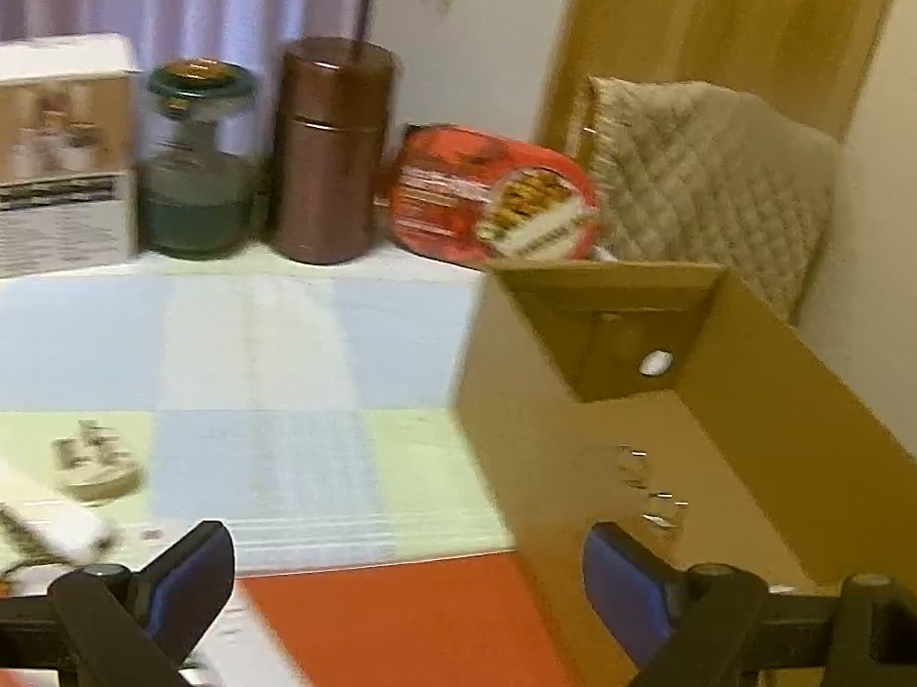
Pretend the robot grabs the cardboard box at [796, 487] and brings it to the brown canister. Does the gripper carry it left or right in the frame?
Answer: left
Is the width of the brown canister under 0.06 m?
Answer: no
Which vertical direction in the frame gets the brown canister over to the cardboard box at [796, 487]?
Answer: down
